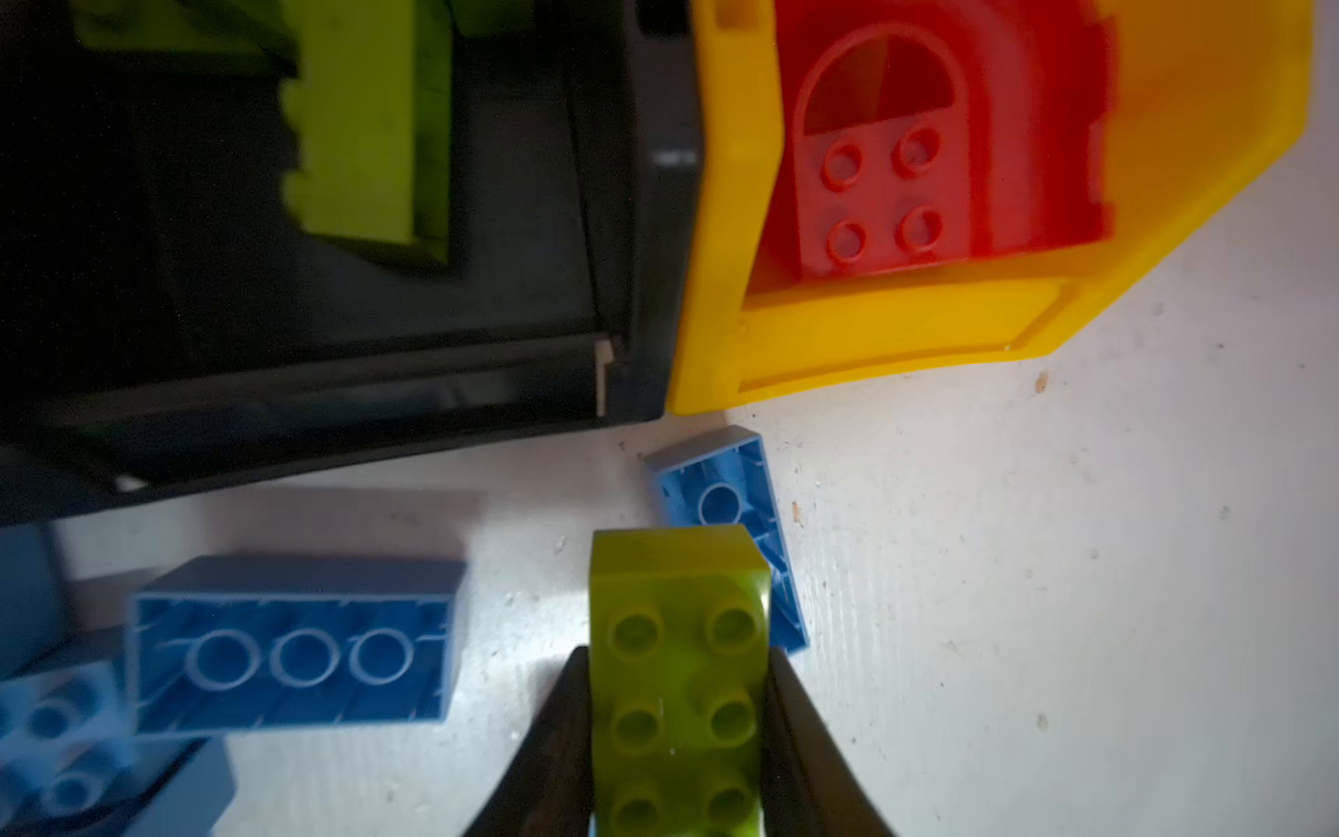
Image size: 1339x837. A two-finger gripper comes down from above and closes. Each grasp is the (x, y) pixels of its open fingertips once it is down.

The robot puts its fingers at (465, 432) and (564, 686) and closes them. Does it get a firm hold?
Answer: No

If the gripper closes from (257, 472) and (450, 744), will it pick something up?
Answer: Yes

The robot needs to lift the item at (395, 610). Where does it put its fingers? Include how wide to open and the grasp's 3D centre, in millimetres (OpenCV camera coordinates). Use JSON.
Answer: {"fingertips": [[305, 475], [404, 750]], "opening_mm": 78, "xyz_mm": [-84, 52, 125]}

